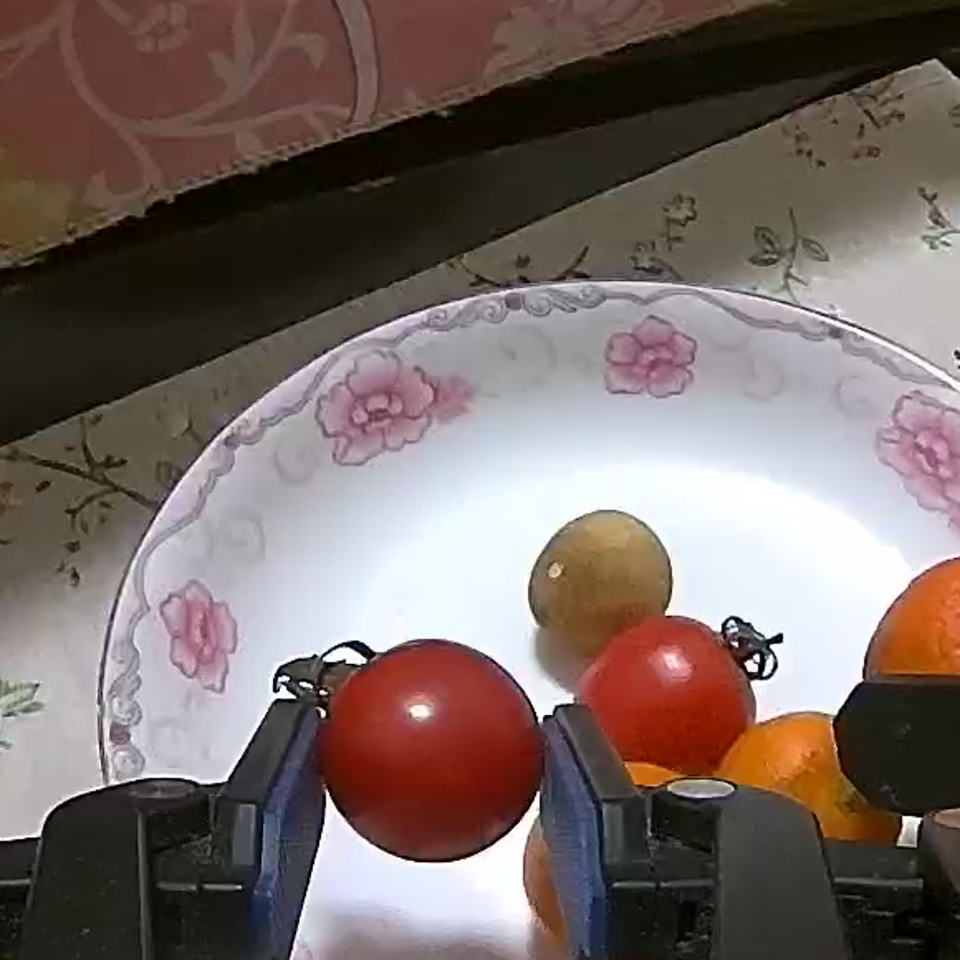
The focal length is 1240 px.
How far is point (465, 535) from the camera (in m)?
0.251
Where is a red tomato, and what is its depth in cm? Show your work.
Position in the image: (432, 735)
Endpoints: (361, 667), (501, 834)
Size in pixels = √((501 − 361)² + (834 − 667)²) = 218 px
Physical size ≈ 2.7 cm
Depth = focal length × physical size / size in pixels = 1240 × 2.7 / 218 = 15.4 cm
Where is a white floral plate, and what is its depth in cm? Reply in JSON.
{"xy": [800, 459], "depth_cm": 25.6}
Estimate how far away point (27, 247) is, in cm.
24.4
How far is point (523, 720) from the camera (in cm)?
14.8
